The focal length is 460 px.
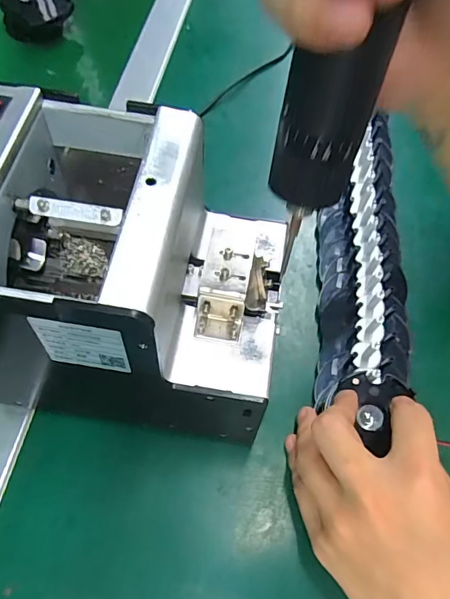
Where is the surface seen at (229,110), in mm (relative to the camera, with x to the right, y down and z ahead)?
(4, -172, 471)

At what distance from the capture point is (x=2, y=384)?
290 millimetres

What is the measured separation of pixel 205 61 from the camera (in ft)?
1.755

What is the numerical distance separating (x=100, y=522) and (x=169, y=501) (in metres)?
0.045

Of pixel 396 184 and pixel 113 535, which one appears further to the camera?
pixel 396 184

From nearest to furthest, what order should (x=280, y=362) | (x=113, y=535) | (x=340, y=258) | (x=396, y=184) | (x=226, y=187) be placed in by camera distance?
(x=113, y=535)
(x=280, y=362)
(x=340, y=258)
(x=396, y=184)
(x=226, y=187)

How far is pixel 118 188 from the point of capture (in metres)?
0.284

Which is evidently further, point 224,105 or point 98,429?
point 224,105

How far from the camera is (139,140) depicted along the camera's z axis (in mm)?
258

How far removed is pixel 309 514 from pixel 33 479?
173mm

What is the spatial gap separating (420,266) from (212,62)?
12.26 inches

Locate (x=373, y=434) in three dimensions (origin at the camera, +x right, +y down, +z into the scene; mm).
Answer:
(91, 84, 272)

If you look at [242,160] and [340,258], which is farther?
[242,160]

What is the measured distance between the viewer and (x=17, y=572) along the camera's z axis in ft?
0.804

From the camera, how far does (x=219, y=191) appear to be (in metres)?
0.461

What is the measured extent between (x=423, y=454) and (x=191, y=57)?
1.574 ft

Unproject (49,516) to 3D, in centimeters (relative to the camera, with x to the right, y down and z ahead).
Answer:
(-10.9, 13.6, 26.7)

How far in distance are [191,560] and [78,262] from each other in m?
0.199

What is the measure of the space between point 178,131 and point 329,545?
0.729 feet

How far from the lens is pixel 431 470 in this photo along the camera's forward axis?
206 millimetres

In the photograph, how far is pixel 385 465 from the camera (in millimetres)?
218

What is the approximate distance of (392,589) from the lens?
201mm

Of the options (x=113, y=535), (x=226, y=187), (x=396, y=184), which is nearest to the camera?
(x=113, y=535)
